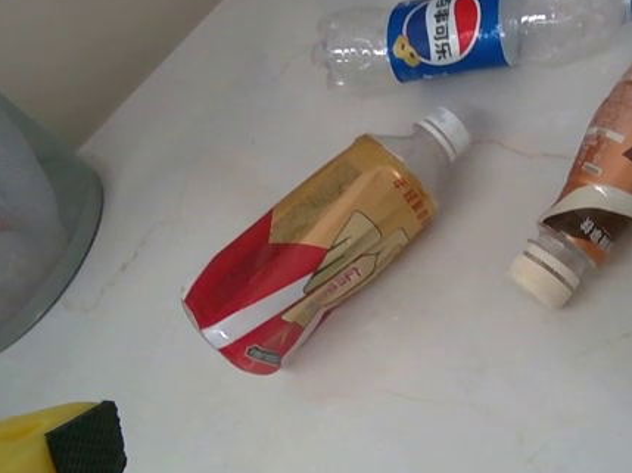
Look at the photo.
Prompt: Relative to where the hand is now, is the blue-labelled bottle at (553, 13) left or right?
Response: From what I can see, right.

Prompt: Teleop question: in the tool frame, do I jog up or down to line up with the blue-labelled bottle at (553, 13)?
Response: You'd move up.

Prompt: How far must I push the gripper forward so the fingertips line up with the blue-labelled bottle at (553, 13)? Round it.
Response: It's 30 centimeters.

